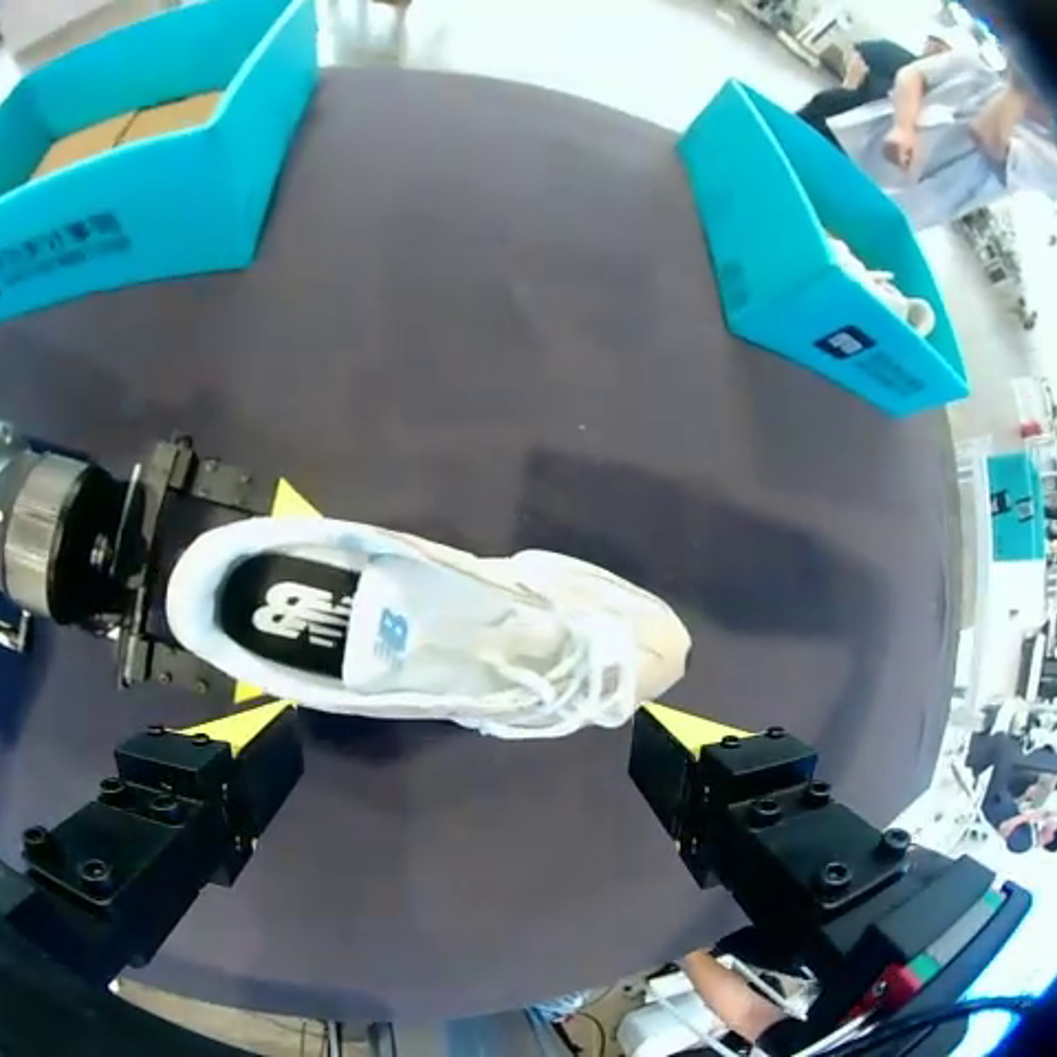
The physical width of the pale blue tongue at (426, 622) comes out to 5.3 cm.
